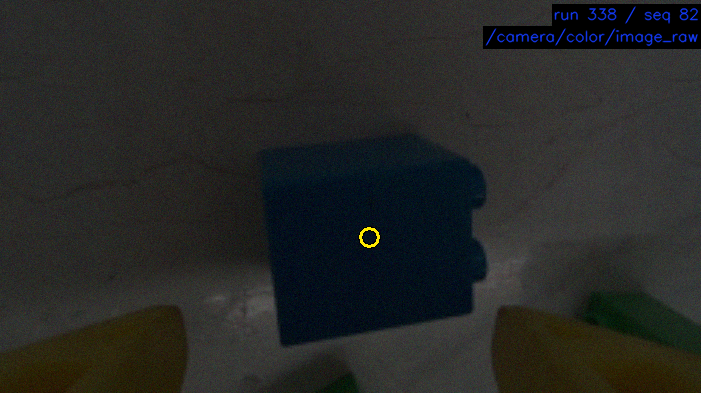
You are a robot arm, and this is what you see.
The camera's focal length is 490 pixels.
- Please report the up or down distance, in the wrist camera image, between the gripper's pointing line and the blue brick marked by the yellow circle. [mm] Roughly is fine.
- Up 19 mm.
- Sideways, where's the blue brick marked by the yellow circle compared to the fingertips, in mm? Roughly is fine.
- Right 5 mm.
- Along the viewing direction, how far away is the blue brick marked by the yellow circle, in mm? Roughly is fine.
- 89 mm.
